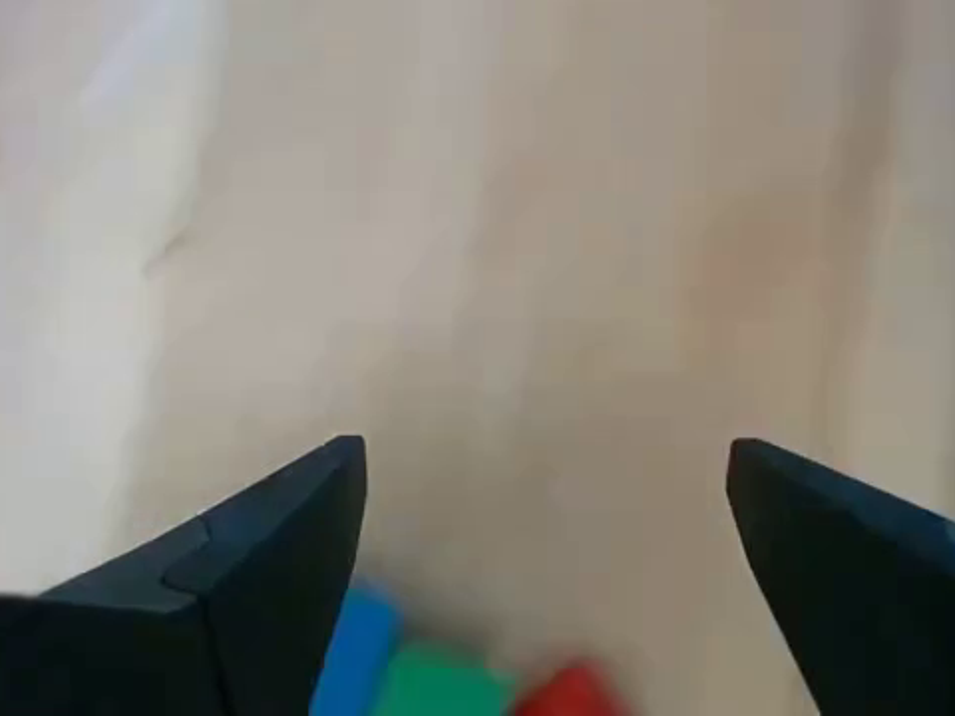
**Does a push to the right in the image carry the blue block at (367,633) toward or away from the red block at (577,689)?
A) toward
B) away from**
A)

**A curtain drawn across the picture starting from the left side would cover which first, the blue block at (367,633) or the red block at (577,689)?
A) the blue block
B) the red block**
A)

